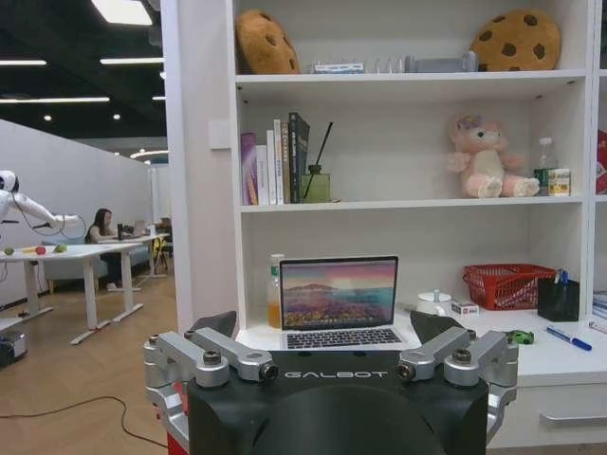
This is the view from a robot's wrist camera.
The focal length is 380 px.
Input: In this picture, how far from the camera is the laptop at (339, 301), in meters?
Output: 0.953 m
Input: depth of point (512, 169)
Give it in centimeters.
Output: 115.4 cm
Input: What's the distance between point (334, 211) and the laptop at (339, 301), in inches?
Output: 14.9 in
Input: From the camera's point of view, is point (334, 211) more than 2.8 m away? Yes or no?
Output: No
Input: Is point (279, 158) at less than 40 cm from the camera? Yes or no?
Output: No
